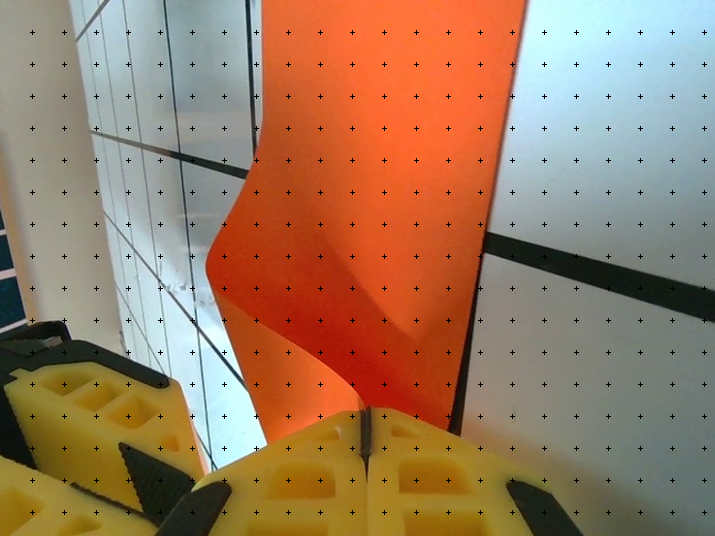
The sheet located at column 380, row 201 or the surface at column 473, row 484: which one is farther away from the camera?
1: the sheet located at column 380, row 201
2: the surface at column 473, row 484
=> 1
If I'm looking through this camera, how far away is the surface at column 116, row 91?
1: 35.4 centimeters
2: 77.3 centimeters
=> 1
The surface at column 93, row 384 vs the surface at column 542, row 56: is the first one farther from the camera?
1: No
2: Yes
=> 2
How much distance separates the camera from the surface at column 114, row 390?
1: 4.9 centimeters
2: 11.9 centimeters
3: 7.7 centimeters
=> 2
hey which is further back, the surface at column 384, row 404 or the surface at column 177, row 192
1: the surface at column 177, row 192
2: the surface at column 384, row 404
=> 1
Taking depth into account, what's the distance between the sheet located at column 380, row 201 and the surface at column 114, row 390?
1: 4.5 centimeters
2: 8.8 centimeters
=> 2
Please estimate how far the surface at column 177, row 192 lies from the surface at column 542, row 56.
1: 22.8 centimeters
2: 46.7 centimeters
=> 1
